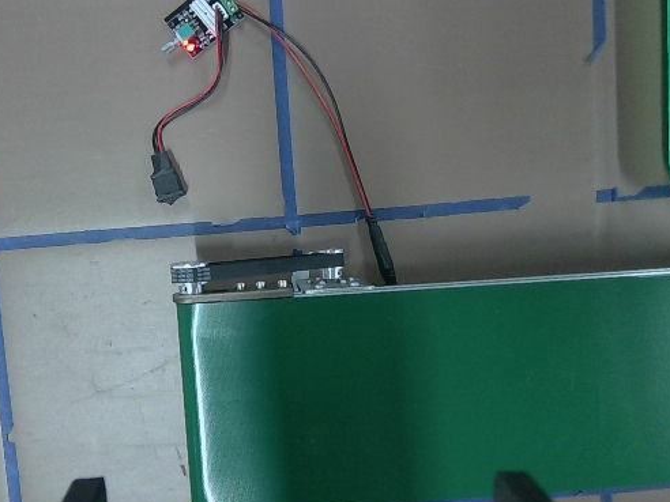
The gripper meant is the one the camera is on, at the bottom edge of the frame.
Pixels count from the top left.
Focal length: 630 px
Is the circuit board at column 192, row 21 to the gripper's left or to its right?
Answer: Left.
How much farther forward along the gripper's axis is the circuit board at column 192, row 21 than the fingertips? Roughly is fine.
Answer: Approx. 0.34 m.
